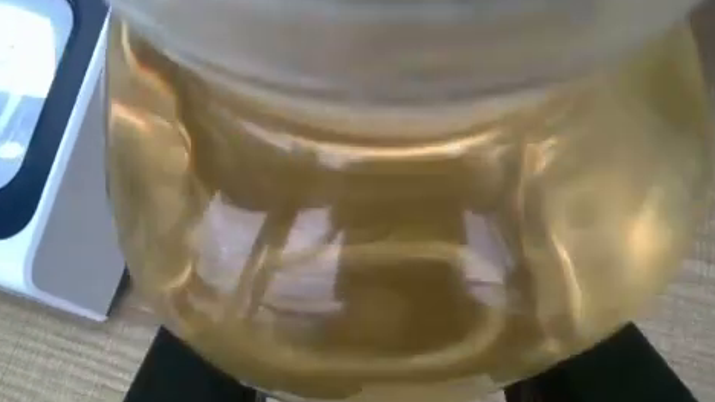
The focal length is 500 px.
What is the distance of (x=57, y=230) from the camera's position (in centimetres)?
15.4

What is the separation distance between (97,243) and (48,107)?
4.9 cm

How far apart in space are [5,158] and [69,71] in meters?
0.035

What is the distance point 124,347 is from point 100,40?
0.408 feet

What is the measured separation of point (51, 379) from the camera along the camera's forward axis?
0.200m

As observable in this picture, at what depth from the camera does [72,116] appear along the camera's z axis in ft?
0.511

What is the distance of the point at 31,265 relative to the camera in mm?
147

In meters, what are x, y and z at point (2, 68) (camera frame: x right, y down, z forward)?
(-0.122, -0.046, 0.162)

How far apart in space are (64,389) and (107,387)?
0.018m

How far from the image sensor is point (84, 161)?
0.522 ft

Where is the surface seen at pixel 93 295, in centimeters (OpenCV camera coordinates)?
(-9.8, 3.5, 17.9)

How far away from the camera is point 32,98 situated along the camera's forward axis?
0.520 feet

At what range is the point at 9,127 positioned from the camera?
0.156 metres

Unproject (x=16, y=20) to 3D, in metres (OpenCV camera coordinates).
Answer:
(-0.120, -0.063, 0.166)

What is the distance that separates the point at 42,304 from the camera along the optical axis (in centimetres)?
20.9

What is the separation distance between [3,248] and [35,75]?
0.059 meters

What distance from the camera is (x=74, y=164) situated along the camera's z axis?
0.155 metres

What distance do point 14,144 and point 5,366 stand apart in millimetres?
107
